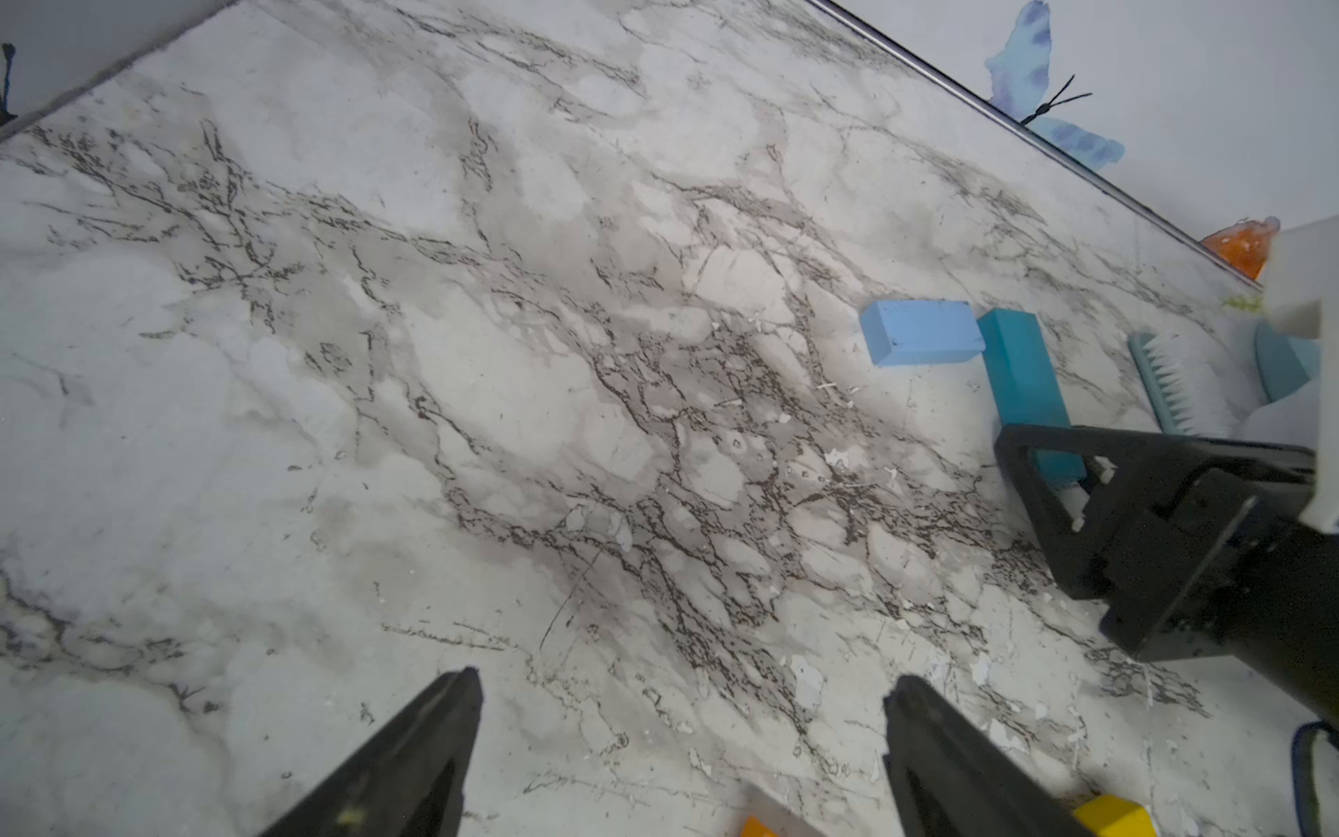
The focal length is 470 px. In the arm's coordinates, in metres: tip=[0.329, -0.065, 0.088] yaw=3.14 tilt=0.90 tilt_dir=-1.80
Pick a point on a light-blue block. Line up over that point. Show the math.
Light-blue block: pixel (913, 329)
Where the gripper would land: (615, 670)
Offset right in the image ≈ 0.141 m
Offset up in the image ≈ 0.143 m
Image right, in the arm's axes = (cos(yaw), sin(yaw)) = (cos(3.14), sin(3.14)) = (-1.000, 0.002)
Image up, in the arm's axes = (-sin(yaw), cos(yaw)) = (-0.002, -1.000)
Move = offset right * image right + offset up * image up = 0.141 * (-1.000, 0.002) + 0.143 * (-0.002, -1.000) = (-0.141, -0.143) m
Target = tip + move = (0.329, -0.065) + (-0.141, -0.143) = (0.188, -0.208) m
Length of the move = sqrt((-0.141)^2 + (-0.143)^2) = 0.201 m
Lined up to begin with (within 0.02 m)? 0.201 >= 0.02, so no
